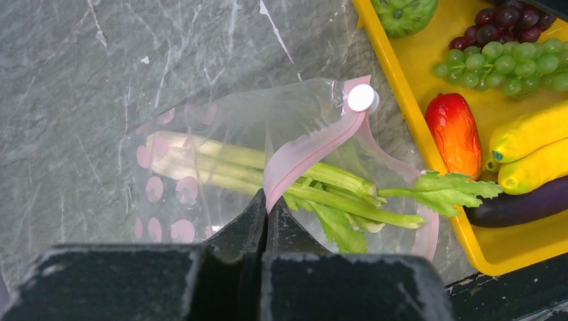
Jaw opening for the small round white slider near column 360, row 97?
0.018 m

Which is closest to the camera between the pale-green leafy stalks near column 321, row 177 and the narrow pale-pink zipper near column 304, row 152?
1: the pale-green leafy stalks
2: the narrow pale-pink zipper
2: the narrow pale-pink zipper

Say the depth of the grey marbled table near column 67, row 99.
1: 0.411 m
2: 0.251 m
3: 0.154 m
1: 0.411 m

